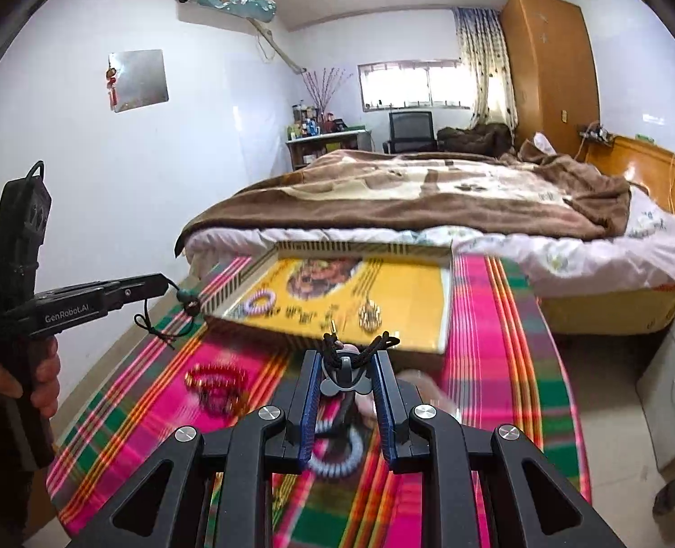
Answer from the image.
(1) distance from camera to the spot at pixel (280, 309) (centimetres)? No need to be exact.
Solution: Roughly 39 cm
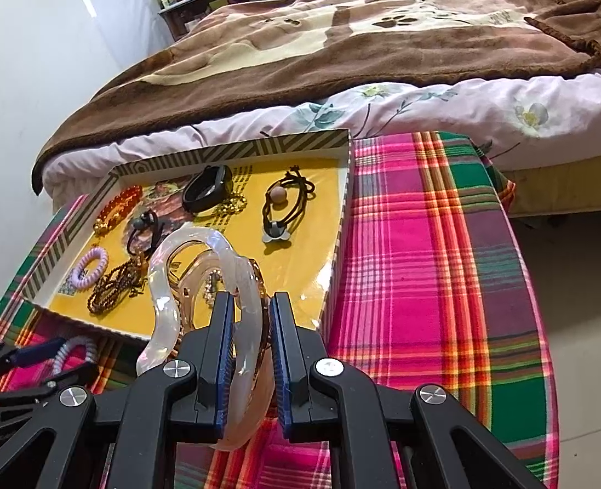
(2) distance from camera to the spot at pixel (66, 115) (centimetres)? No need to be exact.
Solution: Roughly 132 cm
